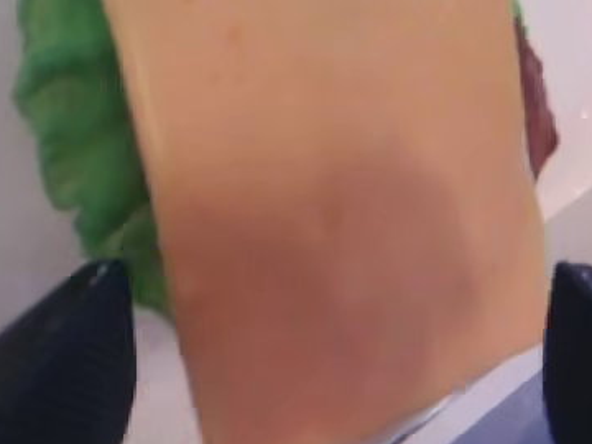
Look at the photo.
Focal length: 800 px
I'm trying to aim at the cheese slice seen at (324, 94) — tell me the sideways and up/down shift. 0 cm left, then 2 cm up
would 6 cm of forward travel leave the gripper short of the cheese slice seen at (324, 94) no
